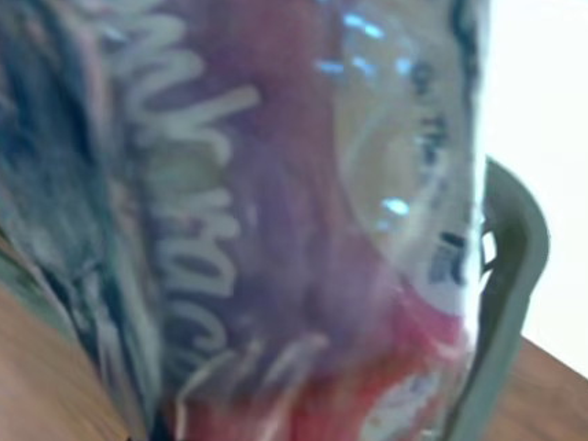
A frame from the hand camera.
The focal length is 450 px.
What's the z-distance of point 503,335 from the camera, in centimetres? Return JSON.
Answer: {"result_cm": 30.5}
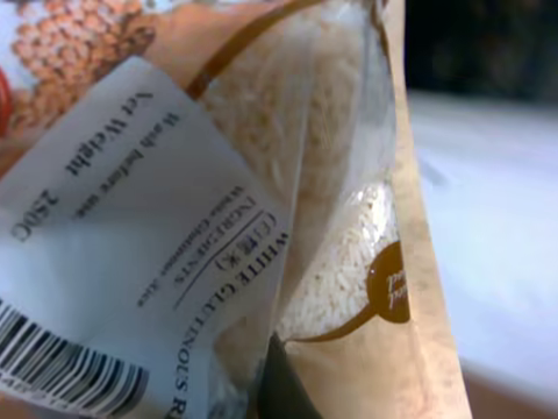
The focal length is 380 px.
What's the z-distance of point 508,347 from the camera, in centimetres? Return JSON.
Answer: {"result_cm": 53.2}
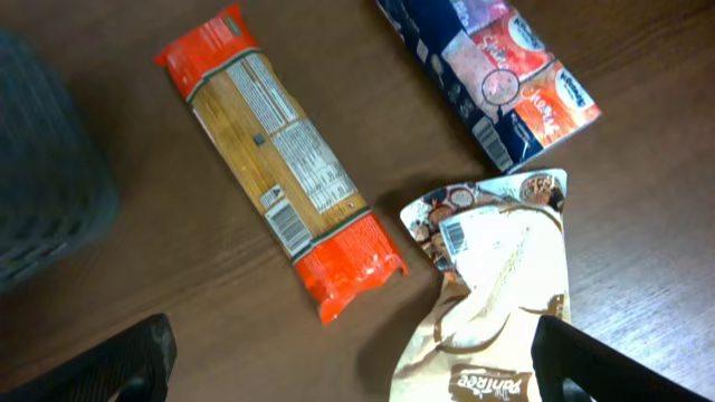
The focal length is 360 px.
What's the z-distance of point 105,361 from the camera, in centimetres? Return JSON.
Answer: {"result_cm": 6.9}
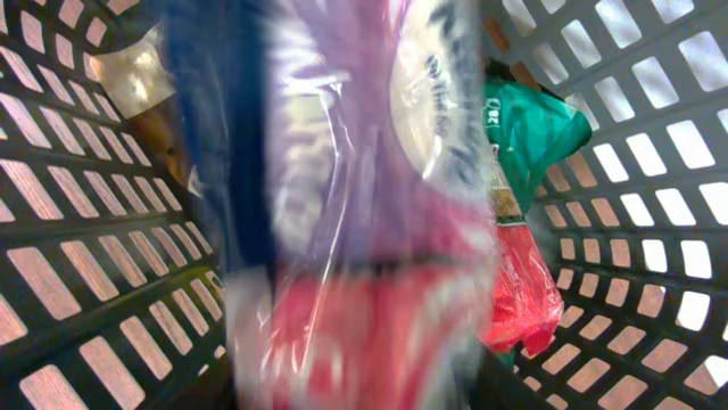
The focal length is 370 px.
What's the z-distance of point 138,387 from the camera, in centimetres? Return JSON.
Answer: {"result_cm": 12.4}
